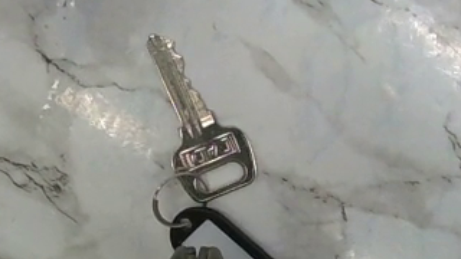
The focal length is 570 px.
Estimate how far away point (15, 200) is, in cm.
18.8
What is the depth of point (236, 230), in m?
0.18
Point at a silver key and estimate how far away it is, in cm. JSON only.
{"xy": [212, 147], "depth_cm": 17.6}
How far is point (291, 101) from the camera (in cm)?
17.0
